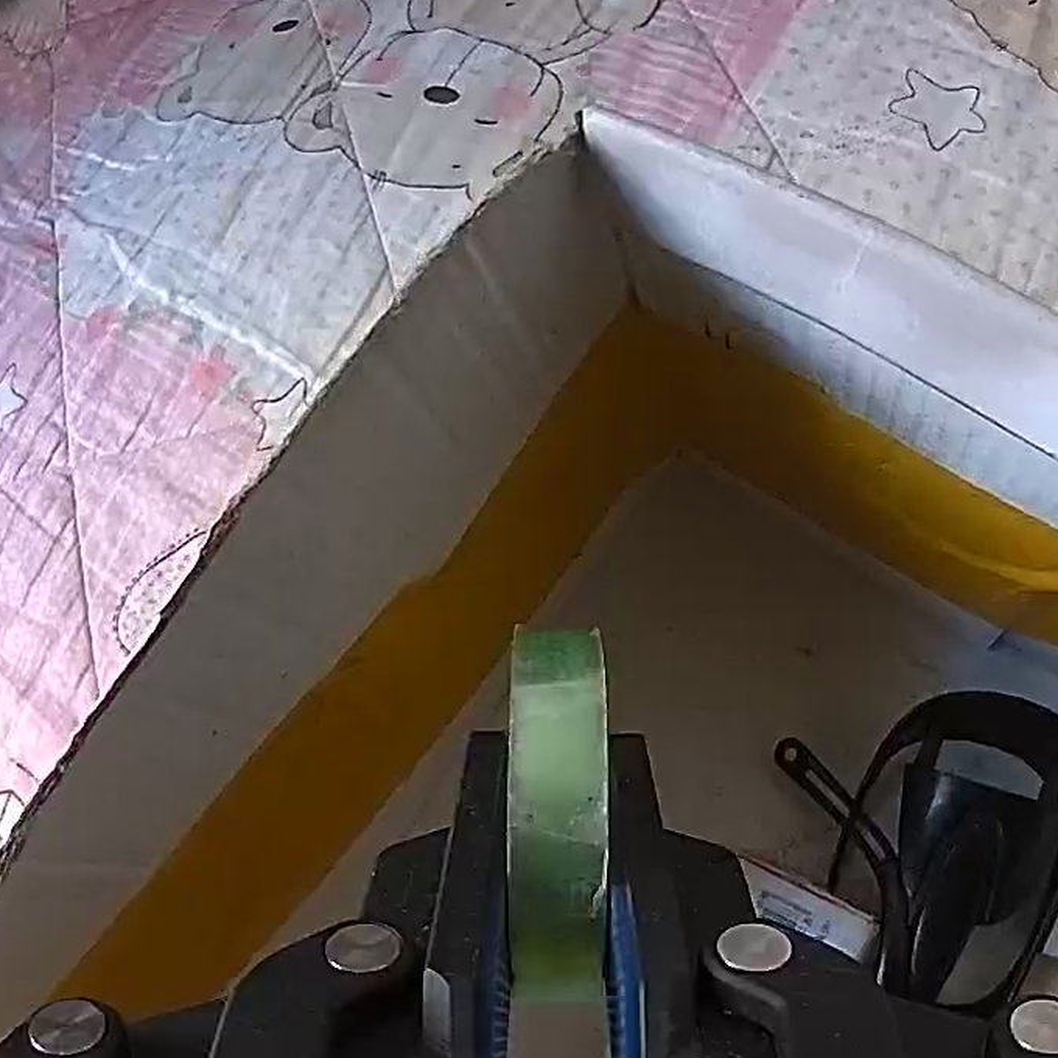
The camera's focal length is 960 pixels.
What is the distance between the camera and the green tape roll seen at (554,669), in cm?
About 10.9cm from the camera.
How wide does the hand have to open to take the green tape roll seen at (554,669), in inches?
I'd put it at 0.4in.
